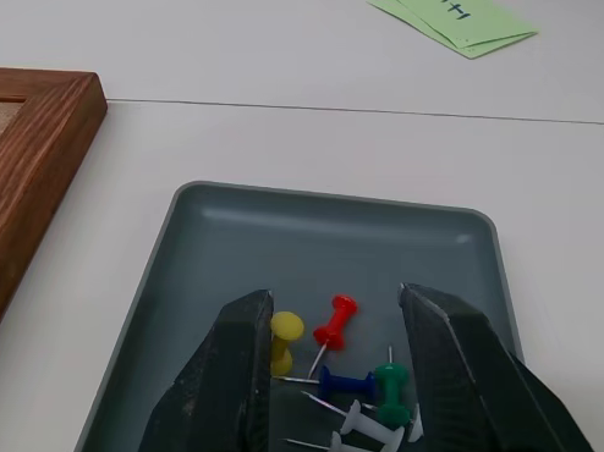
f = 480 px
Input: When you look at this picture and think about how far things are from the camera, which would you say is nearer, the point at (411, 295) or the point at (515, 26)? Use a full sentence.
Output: Of the point at (411, 295) and the point at (515, 26), the lower depth value goes to the point at (411, 295).
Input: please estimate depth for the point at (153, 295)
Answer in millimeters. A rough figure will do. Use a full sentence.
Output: From the lens, the point at (153, 295) is about 126mm away.
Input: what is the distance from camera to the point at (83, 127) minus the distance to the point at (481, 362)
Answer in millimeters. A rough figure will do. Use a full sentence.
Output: Relative to the point at (481, 362), the point at (83, 127) is further back by 98mm.
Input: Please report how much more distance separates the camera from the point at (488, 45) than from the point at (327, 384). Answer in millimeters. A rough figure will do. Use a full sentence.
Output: From the camera, the point at (488, 45) is more distant than the point at (327, 384) by 139mm.
